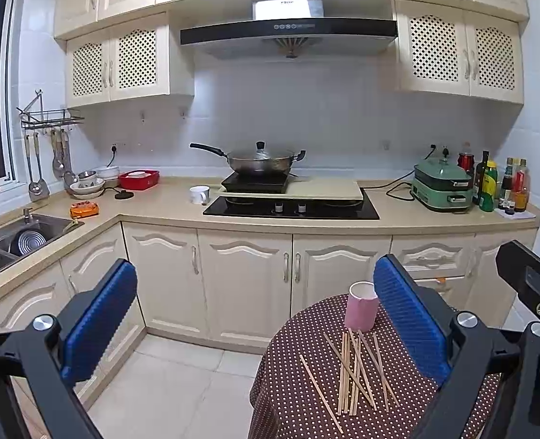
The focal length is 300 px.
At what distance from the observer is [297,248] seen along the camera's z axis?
46.17 inches

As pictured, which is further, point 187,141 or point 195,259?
point 187,141

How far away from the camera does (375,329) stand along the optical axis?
2.246ft

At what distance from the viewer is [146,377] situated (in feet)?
4.05

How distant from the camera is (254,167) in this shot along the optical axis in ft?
4.23

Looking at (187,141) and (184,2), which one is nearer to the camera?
(184,2)

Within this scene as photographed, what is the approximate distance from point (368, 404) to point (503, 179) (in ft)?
4.04

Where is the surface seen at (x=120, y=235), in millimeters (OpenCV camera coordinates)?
(-685, 93, 1254)

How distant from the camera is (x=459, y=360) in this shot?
0.06m

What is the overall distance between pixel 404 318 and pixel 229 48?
143.5cm

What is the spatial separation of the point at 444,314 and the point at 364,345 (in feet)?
2.09

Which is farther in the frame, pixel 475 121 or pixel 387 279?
pixel 475 121

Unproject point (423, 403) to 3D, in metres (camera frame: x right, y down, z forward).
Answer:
(0.300, 0.375, 0.449)

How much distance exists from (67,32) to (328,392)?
190.7 cm

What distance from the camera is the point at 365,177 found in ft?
5.18

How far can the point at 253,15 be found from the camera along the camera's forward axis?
103.4 centimetres

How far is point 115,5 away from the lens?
1.02 m

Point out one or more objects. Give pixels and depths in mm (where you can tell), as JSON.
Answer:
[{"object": "chopsticks", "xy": [353, 375], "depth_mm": 542}, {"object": "dotted table", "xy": [302, 433]}, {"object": "pink cup", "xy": [361, 305], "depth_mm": 658}]
